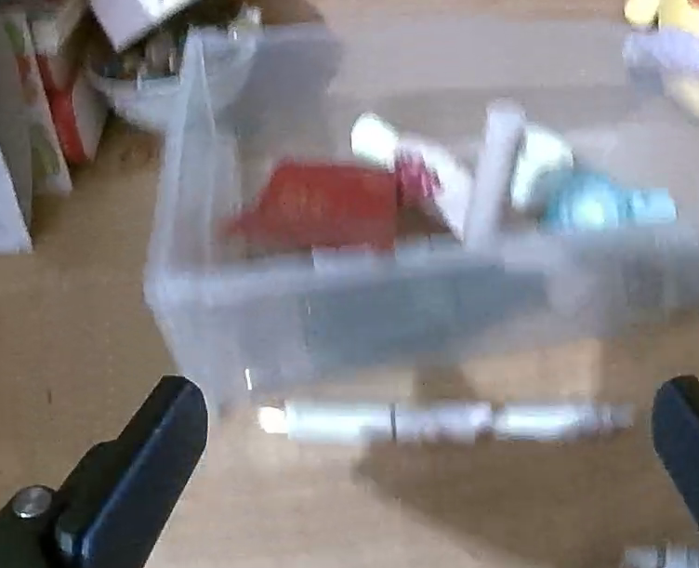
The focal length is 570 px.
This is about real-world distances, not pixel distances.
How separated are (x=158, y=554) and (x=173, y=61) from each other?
0.236 m

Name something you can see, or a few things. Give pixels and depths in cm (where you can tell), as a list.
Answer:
- white pen [441,420]: 20.2 cm
- red packet [320,209]: 21.9 cm
- clear plastic bin [208,181]
- teal tape dispenser [603,209]

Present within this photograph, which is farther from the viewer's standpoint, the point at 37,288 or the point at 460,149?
the point at 460,149

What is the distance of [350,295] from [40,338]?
0.528ft

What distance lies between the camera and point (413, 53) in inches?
10.89

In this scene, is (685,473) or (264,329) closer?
(685,473)

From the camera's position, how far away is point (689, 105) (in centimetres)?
25.3

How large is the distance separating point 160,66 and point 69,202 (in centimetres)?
9.3

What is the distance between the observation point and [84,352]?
0.765ft

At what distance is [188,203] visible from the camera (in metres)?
0.196

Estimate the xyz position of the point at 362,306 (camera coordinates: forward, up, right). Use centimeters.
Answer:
(17.7, -0.7, 0.4)

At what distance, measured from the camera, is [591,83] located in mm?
305

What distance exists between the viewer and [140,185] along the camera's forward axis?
1.002ft

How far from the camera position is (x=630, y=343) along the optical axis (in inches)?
9.02

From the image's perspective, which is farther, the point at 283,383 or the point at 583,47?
the point at 583,47

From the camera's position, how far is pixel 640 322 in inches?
9.06

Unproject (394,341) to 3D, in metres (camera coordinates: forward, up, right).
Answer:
(0.200, -0.020, 0.016)

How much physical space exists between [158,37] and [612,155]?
0.906 ft
